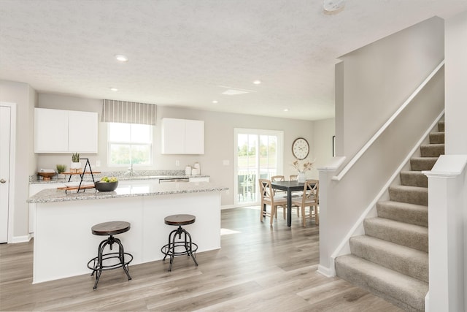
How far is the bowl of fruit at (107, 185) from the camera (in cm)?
312.5
